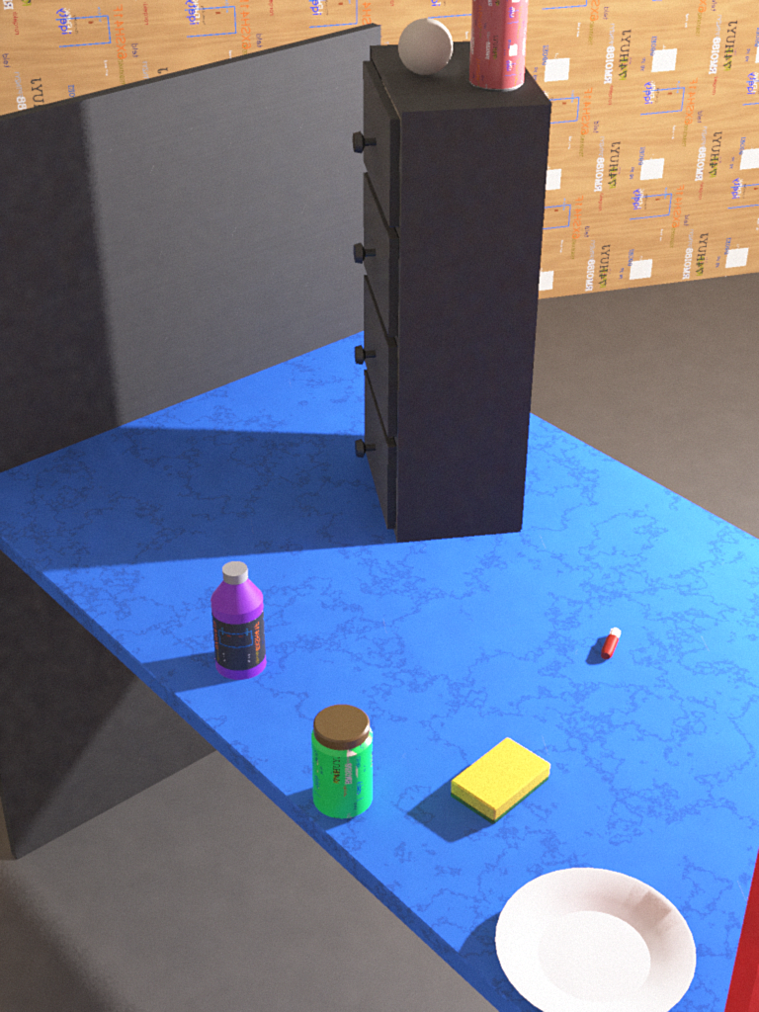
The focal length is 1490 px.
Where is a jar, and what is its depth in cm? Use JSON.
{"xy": [342, 761], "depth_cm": 160.0}
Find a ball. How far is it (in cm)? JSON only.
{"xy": [425, 46], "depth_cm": 180.1}
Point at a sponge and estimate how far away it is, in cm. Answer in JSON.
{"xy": [500, 780], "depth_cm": 167.1}
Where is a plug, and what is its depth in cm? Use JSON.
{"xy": [610, 643], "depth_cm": 188.5}
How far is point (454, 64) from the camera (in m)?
1.881
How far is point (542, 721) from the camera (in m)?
1.787
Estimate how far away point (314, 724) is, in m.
1.609
